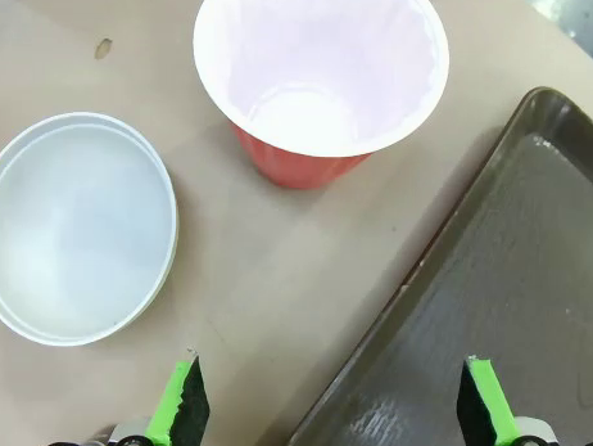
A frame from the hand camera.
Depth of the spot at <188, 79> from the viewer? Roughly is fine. 27 cm
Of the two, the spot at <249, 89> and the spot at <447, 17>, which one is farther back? the spot at <447, 17>
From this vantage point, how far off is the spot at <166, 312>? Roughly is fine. 24 cm
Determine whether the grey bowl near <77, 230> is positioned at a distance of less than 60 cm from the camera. yes
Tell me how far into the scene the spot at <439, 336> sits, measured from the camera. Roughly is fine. 25 cm
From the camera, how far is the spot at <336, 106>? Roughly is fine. 27 cm
